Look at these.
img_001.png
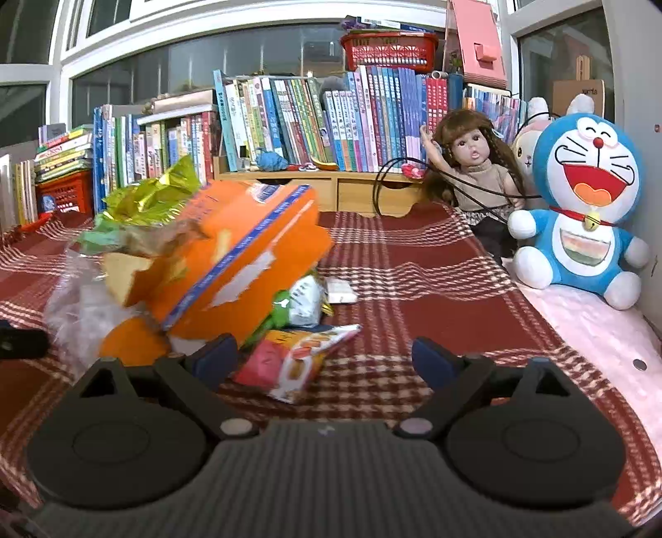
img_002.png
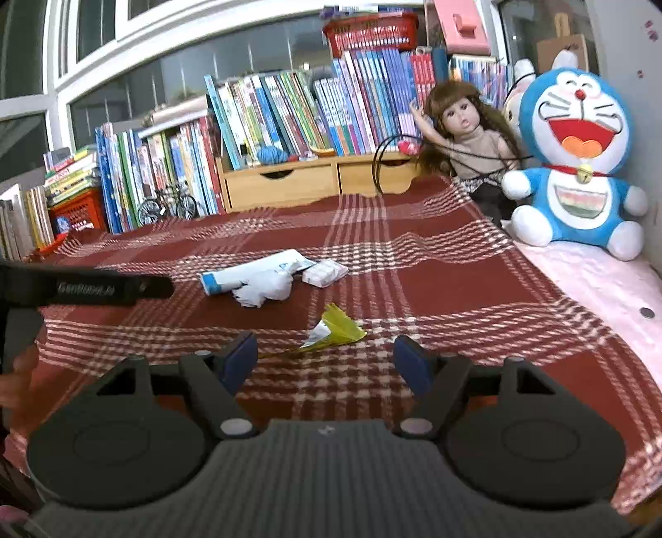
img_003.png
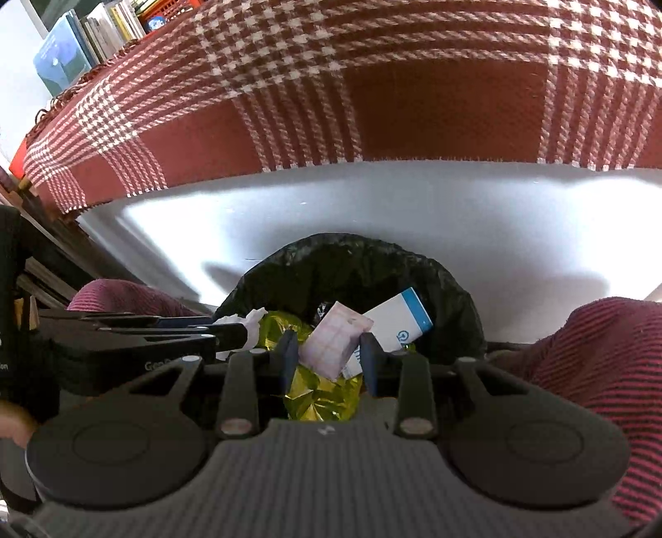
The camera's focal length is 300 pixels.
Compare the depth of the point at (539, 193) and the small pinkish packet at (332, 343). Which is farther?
The point at (539, 193).
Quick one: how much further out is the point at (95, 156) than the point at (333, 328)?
121 millimetres.
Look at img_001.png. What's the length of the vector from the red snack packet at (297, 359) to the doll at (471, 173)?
452 millimetres.
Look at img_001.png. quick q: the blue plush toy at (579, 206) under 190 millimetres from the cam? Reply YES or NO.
NO.
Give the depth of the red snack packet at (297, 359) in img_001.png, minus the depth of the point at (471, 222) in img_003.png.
-98 millimetres.
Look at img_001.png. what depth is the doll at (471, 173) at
483 millimetres.
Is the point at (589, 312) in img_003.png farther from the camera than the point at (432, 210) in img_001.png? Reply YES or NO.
NO.
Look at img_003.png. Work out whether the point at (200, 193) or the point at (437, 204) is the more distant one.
The point at (200, 193).
